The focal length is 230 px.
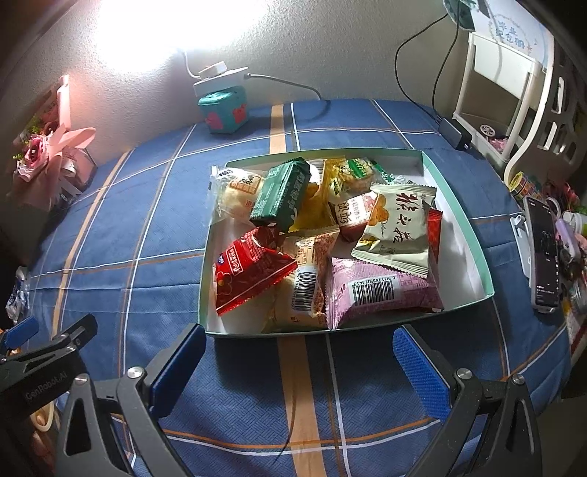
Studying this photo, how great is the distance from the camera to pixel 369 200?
0.709 ft

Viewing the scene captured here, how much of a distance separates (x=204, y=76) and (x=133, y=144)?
0.307m

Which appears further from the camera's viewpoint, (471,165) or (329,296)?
(471,165)

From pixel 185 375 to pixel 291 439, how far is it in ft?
0.433

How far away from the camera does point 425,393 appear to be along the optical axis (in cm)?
6.9

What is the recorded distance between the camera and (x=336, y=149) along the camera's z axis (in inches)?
11.06

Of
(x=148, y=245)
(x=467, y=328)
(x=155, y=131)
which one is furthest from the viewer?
(x=155, y=131)

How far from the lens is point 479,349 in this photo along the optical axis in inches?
6.43

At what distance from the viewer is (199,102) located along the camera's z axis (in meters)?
0.335

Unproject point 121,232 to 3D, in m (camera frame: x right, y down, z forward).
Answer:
(-0.291, -0.043, 0.289)

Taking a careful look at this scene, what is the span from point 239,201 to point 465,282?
267 mm

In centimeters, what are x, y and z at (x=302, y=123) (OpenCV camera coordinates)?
(0.9, -26.0, 37.8)

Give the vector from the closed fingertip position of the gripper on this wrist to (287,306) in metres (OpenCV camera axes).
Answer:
(-0.009, 0.002, 0.047)

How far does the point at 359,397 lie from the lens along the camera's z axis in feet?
0.534

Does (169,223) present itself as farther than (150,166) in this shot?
No

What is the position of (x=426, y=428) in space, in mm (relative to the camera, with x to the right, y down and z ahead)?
(117, 154, 135)

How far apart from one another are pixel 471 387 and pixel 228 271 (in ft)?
0.561

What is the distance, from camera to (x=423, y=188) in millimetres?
183

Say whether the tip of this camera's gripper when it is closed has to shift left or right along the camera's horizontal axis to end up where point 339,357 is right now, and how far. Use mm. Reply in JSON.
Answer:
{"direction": "right", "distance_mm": 36}

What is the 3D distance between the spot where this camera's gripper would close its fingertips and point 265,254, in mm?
60

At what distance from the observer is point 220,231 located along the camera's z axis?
0.245 metres

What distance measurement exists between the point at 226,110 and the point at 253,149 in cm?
11.2

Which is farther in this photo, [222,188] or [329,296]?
[222,188]

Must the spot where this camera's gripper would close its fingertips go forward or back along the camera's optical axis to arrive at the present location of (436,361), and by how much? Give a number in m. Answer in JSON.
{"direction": "back", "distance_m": 0.058}

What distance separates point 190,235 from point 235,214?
0.081 metres

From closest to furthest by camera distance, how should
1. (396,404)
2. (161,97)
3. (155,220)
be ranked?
(396,404) → (155,220) → (161,97)

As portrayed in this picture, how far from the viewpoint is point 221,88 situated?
0.323 meters
